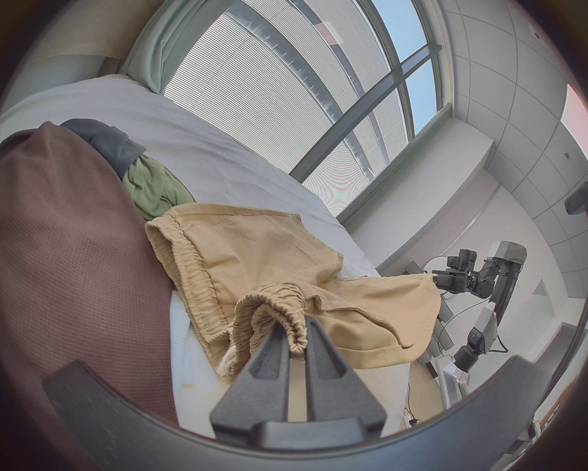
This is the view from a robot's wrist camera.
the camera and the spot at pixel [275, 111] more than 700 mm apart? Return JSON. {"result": true}
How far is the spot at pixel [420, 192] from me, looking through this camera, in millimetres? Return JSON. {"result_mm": 1685}
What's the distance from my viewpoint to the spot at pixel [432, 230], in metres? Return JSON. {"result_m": 2.017}
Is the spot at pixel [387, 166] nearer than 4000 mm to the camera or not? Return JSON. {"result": true}
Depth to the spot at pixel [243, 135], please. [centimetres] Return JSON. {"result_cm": 102.7}
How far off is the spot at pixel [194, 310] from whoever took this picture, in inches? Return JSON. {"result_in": 4.8}
